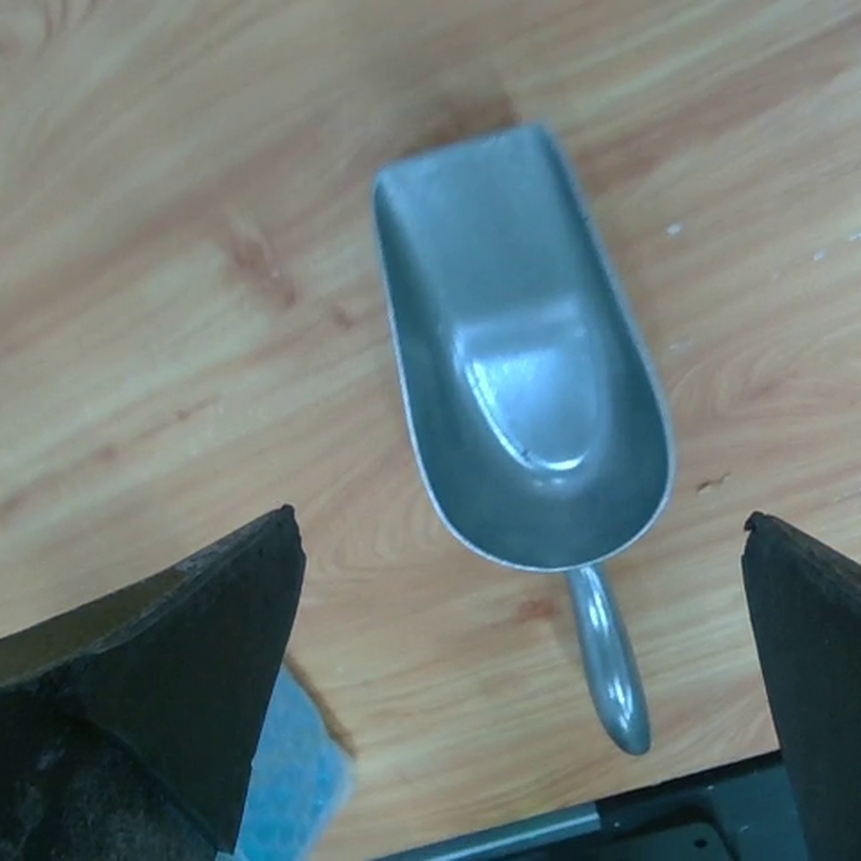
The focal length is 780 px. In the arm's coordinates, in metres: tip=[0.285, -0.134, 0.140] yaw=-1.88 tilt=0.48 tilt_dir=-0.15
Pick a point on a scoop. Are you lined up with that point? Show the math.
Scoop: pixel (522, 350)
Going straight down, the gripper lands at: (552, 342)
Gap right in the picture ≈ -0.010 m
Gap up in the picture ≈ -0.004 m
Picture right, in the arm's axes = (cos(yaw), sin(yaw)) = (cos(-1.88), sin(-1.88)) = (-0.304, -0.953)
Picture up, in the arm's axes = (-sin(yaw), cos(yaw)) = (0.953, -0.304)
Move = gap right × picture right + gap up × picture up = -0.010 × (-0.304, -0.953) + (-0.004) × (0.953, -0.304) = (-0.001, 0.011) m
New position = tip + move = (0.285, -0.134) + (-0.001, 0.011) = (0.284, -0.123) m
Length of the move = √((-0.001)² + 0.011²) = 0.011 m
Lined up (within 0.02 m)? 0.011 < 0.02, so yes
